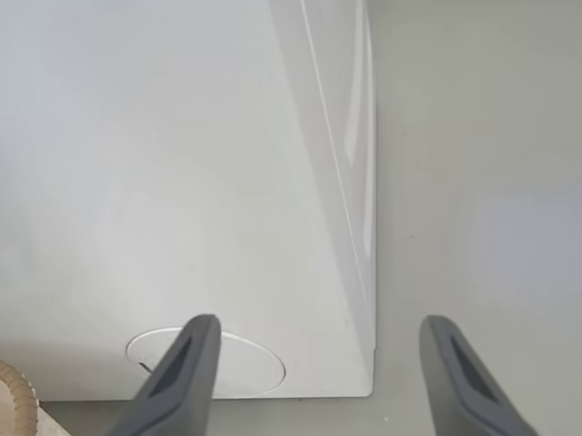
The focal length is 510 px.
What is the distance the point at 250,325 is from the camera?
0.28 meters

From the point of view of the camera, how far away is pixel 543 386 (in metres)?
0.33

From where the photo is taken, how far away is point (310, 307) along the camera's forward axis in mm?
257

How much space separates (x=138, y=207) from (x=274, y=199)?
0.06m

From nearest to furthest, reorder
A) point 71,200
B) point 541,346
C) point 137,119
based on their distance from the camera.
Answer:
point 137,119 < point 71,200 < point 541,346

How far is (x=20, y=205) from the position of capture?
217 mm

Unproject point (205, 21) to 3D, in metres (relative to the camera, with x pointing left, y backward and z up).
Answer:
(0.024, -0.147, 0.056)

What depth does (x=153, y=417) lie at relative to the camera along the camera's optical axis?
76 millimetres

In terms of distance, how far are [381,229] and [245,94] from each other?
323mm

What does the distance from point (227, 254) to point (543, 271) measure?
0.29 meters

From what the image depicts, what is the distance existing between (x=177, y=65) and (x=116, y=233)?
0.10m

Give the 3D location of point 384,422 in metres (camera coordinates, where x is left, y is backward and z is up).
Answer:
(-0.067, -0.345, -0.145)

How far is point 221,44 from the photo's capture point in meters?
0.15

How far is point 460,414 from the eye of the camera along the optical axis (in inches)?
3.05

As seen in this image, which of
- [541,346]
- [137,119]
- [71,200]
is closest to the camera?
[137,119]

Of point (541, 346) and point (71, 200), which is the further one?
point (541, 346)

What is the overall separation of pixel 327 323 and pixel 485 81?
421 millimetres

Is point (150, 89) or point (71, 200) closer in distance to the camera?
point (150, 89)

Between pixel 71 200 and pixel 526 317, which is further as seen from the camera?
pixel 526 317

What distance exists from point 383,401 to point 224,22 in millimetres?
295

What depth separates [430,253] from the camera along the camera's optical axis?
435 mm

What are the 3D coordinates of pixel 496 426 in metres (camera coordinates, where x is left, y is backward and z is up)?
(-0.031, -0.072, -0.031)

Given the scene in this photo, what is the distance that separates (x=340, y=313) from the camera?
25.8 centimetres
